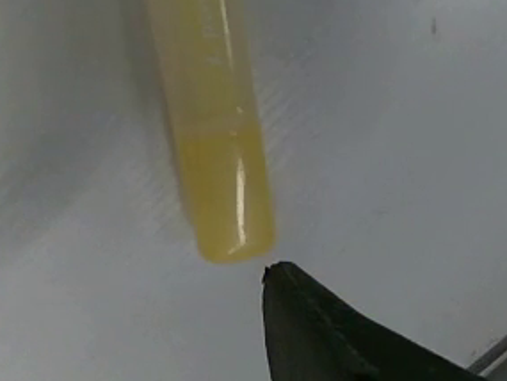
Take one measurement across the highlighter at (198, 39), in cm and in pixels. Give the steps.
Real size ≈ 2.4 cm
Opposite edges: (156, 46), (244, 32)
Size in the image = √((244 − 156)² + (46 − 32)²) = 89 px
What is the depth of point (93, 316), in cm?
22.5
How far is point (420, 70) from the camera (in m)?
0.204
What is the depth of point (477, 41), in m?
0.202
